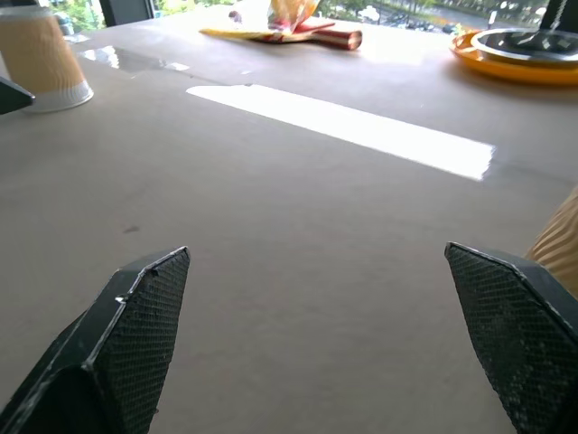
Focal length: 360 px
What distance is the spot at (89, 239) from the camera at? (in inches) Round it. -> 9 inches.
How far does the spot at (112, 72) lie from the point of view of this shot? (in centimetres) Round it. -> 47 centimetres.
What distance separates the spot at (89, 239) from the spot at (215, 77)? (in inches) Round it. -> 12 inches.
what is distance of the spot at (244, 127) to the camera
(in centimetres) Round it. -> 33 centimetres.
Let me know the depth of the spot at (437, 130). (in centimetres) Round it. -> 31 centimetres.
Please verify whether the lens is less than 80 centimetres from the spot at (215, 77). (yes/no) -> Yes.
